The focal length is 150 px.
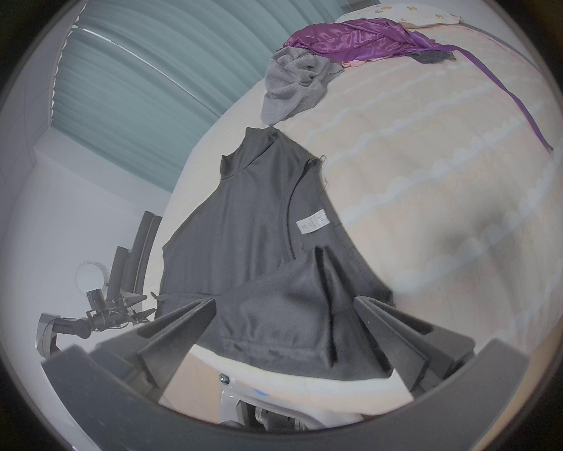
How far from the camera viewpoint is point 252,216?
22.9cm

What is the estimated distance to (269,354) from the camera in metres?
0.126

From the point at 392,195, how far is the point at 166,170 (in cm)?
267.8

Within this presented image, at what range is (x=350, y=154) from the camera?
0.165 metres

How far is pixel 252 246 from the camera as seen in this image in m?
0.206

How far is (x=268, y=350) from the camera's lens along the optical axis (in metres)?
0.126

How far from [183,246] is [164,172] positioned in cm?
234.2

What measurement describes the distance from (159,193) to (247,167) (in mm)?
2779

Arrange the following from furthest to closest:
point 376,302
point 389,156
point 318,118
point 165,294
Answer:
point 165,294
point 318,118
point 389,156
point 376,302

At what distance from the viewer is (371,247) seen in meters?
0.120

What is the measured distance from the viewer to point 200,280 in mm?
266

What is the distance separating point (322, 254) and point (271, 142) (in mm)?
240

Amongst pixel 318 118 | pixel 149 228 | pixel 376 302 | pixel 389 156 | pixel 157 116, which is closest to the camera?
pixel 376 302

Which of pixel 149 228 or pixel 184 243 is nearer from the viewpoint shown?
pixel 184 243

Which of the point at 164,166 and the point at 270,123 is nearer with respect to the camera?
the point at 270,123

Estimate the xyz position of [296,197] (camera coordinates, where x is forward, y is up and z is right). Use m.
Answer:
(0.193, 0.036, 0.019)

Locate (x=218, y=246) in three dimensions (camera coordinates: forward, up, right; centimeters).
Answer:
(26.4, -3.8, -11.5)

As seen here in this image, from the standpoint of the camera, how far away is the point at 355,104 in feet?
0.621

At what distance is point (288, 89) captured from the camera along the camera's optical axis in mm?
240

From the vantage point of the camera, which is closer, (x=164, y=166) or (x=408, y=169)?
(x=408, y=169)

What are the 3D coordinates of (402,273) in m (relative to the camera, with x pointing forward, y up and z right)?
(0.097, -0.038, 0.095)

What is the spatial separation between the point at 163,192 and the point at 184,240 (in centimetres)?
265.1

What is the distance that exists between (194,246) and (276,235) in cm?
25.6
